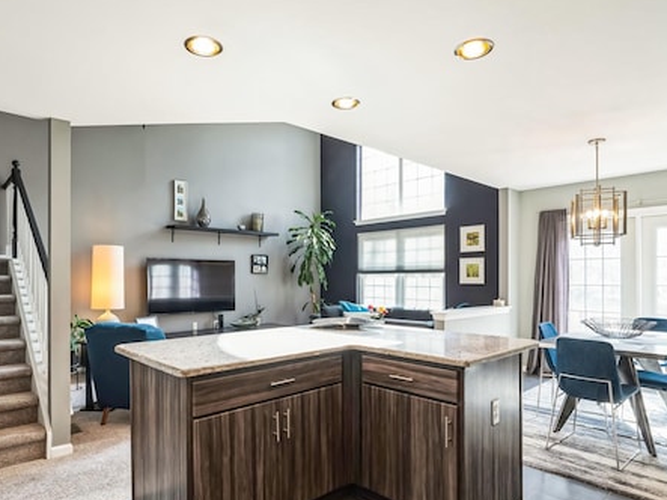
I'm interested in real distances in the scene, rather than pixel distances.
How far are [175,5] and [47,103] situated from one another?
1.53m

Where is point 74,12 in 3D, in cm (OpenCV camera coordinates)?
(-108, -98, 183)

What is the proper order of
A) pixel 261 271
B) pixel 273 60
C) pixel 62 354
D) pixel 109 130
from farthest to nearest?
pixel 261 271 → pixel 109 130 → pixel 62 354 → pixel 273 60

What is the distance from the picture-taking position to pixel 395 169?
25.2 ft

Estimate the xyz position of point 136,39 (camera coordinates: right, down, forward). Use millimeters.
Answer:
(-921, -971, 2050)

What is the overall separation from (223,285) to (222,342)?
4.46m

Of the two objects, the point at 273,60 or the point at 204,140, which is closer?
the point at 273,60

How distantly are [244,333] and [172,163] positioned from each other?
4426 mm

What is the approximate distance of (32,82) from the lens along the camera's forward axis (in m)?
2.47

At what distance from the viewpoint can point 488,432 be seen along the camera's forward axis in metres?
2.06

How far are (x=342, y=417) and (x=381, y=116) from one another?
2.05 metres

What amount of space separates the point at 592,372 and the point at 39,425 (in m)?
3.86

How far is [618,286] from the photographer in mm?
5135

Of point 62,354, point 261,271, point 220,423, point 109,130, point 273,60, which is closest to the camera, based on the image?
point 220,423

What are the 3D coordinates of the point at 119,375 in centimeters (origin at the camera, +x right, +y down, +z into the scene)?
(-174, 103, 341)

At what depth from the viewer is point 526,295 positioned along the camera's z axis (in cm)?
581

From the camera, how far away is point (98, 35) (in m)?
2.01

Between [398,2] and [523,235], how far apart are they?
4727mm

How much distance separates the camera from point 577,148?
398 centimetres

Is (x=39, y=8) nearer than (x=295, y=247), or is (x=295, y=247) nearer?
(x=39, y=8)

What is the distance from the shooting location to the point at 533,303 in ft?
18.5

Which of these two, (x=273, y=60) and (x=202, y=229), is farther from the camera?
(x=202, y=229)

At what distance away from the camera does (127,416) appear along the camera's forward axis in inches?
148
